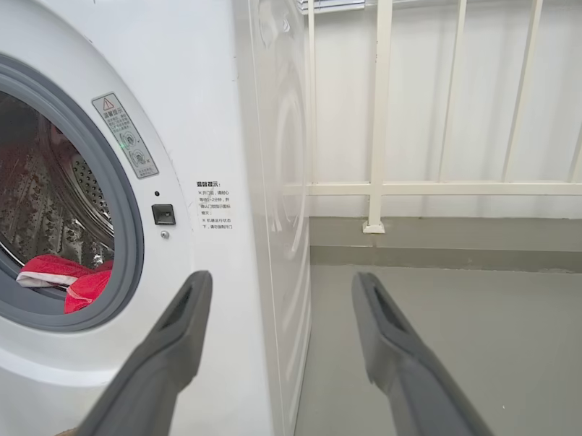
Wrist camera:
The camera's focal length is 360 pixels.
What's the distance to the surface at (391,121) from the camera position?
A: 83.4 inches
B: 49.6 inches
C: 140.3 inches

B: 49.6 inches

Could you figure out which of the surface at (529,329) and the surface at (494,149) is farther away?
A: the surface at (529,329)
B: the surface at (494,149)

B: the surface at (494,149)

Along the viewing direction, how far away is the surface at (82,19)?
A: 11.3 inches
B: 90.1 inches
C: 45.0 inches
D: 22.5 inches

A: 11.3 inches

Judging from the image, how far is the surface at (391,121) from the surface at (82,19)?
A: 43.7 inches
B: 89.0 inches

A: 43.7 inches

